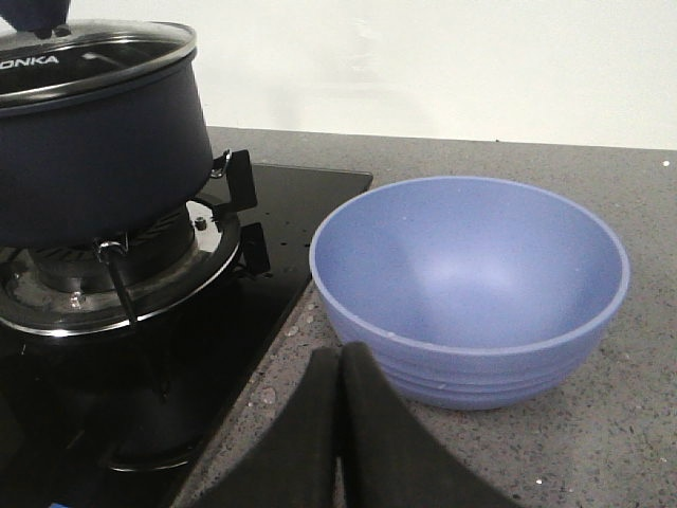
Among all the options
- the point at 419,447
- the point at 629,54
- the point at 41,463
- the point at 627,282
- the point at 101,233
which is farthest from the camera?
the point at 629,54

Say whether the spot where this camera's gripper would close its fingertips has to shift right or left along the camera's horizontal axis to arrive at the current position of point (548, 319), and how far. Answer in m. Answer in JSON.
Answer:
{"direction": "right", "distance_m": 0.108}

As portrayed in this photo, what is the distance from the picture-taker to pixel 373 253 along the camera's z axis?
0.32 metres

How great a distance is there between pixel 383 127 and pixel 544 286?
13.16 inches

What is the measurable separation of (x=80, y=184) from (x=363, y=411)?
0.24m

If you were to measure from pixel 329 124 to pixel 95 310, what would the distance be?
0.35 meters

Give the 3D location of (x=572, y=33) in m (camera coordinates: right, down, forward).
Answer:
(0.208, -0.190, 0.473)

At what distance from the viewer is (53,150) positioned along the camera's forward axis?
0.857ft

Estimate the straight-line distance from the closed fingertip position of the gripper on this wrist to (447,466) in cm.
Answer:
5.0

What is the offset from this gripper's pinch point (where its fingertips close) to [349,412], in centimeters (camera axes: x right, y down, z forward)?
(0.0, -0.3, -3.0)

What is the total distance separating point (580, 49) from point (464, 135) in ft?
0.43

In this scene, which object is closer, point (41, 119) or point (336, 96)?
point (41, 119)

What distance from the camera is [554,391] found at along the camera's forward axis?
0.27 metres

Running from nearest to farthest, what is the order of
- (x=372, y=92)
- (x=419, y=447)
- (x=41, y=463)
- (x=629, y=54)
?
(x=419, y=447) → (x=41, y=463) → (x=629, y=54) → (x=372, y=92)

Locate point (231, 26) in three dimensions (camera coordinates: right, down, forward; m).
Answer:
(-0.122, -0.236, 0.571)

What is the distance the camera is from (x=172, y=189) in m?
0.31

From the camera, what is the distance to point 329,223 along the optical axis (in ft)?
0.93

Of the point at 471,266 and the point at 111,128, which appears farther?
the point at 471,266

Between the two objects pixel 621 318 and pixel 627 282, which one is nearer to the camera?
pixel 627 282

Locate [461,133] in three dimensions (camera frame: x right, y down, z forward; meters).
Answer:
(0.127, -0.116, 0.553)

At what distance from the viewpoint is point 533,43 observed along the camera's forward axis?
0.49 m

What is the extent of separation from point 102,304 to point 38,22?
6.62 inches

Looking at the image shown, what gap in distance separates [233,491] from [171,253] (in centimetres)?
31.5

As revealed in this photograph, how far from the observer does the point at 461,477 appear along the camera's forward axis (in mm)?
66

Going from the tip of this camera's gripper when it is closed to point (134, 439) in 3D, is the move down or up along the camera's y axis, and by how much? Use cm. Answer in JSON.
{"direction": "down", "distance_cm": 6.4}

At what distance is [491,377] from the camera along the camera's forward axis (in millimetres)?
202

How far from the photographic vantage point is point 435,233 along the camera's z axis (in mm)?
328
